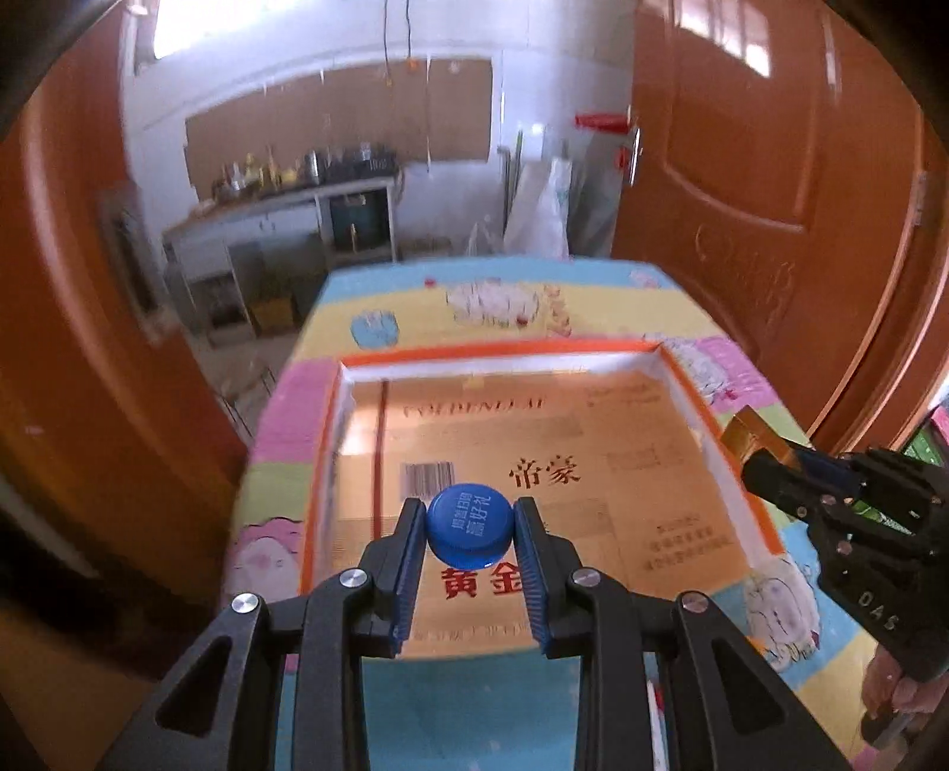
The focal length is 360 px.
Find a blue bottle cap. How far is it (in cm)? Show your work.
Location: (470, 523)
Opposite edges: (470, 483), (470, 571)
Size in the image = 571 − 483 = 88 px
Physical size ≈ 2.9 cm
Distance = focal length × physical size ÷ size in the image = 360 × 2.9 ÷ 88 = 11.9 cm
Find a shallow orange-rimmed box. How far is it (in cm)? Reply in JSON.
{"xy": [493, 357], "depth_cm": 30.7}
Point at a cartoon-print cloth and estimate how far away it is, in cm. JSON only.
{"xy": [594, 297], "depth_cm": 44.0}
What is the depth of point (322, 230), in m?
1.423
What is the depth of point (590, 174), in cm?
137.7
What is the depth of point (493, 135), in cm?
157.3
